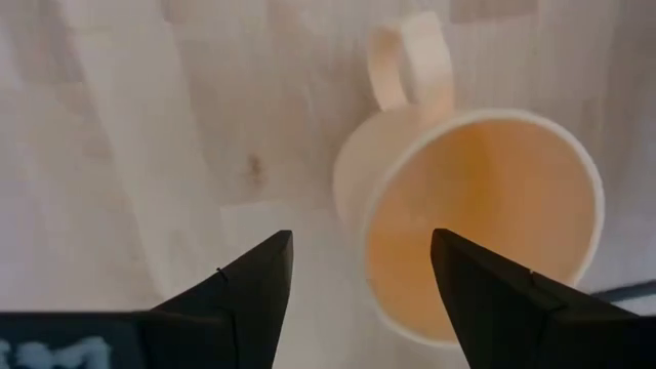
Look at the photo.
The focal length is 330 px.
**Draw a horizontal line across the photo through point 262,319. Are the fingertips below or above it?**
Above.

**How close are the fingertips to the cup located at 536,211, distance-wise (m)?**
Roughly 0.076 m.

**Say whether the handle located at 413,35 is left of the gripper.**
No

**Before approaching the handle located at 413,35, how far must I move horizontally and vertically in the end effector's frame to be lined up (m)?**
Right: 0.015 m; up: 0.063 m.

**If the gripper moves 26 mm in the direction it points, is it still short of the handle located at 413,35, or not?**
No

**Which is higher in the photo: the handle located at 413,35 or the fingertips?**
The handle located at 413,35.

